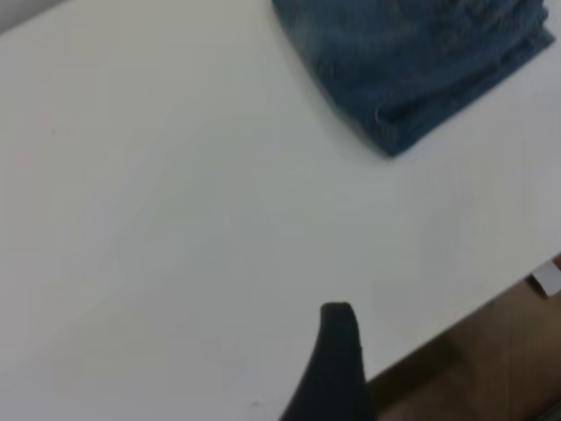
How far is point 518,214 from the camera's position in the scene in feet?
1.736

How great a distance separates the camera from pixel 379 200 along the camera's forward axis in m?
0.545

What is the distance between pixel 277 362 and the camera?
471mm

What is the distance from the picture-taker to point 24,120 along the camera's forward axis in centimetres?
61.3

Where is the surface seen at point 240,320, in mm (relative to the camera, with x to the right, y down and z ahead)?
(-36, 100, 491)

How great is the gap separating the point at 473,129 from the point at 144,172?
350mm

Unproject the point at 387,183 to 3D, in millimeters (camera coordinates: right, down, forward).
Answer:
(110, -28, 554)

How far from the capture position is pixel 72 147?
594mm

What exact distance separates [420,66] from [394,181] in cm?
13.1

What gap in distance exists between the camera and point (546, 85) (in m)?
0.592

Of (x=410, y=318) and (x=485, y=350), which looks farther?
(x=485, y=350)

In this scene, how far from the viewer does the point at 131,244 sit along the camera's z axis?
536 millimetres

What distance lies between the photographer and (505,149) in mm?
563

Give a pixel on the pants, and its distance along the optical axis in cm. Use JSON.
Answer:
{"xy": [412, 60], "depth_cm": 58.3}

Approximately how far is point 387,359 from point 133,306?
237 millimetres

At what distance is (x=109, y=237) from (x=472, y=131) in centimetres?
39.0

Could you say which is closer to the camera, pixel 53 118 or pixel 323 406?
pixel 323 406
